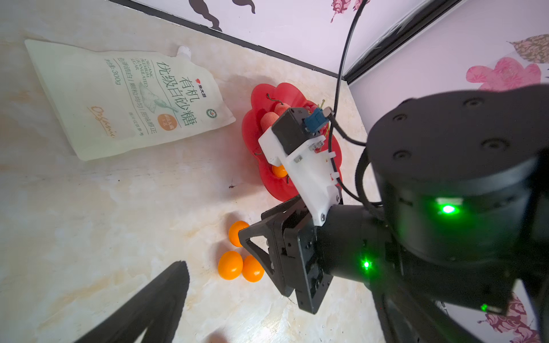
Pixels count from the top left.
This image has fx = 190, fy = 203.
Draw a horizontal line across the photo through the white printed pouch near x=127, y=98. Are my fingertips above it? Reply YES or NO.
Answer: NO
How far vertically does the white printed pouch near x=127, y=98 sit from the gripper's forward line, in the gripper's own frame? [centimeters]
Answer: Up by 4.7 cm
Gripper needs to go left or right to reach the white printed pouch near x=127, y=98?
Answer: Left
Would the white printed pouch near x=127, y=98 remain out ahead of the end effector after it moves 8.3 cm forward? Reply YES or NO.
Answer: YES
